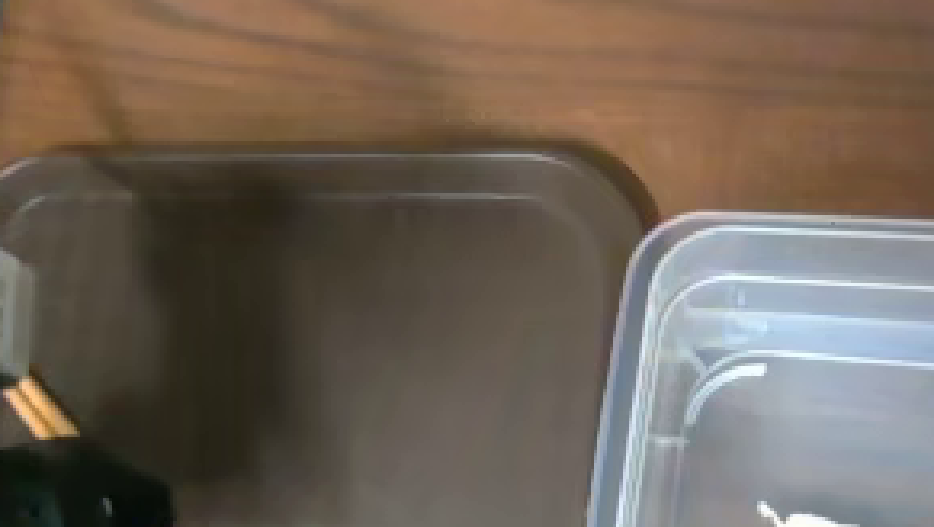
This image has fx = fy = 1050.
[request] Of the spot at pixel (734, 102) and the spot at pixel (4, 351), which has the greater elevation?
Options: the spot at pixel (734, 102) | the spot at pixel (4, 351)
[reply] the spot at pixel (4, 351)
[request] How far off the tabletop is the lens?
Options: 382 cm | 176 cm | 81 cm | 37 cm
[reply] 37 cm
